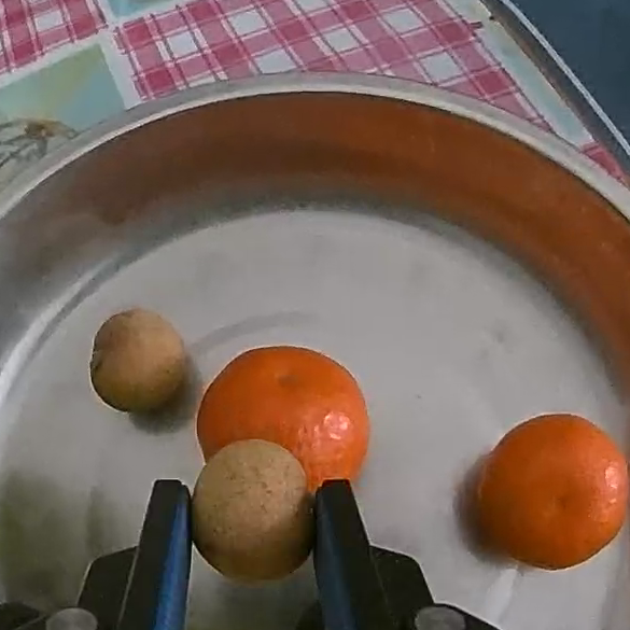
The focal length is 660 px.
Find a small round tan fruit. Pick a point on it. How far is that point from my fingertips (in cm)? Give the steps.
Where the fingertips would meet: at (249, 513), depth ≈ 12.9 cm
Small round tan fruit: at (249, 497), depth ≈ 11.5 cm
Ahead = object depth − fingertip depth = 11.5 − 12.9 = -1.4 cm
Right of the fingertips ≈ 0.0 cm
Down from the fingertips ≈ -0.7 cm
Total distance = √(ahead² + right² + down²) = √((-1.4)² + 0.0² + (-0.7)²) = 1.6 cm
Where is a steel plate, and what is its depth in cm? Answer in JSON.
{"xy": [399, 229], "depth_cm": 18.7}
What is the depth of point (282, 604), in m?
0.158
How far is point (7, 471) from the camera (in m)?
0.178
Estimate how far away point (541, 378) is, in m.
0.169
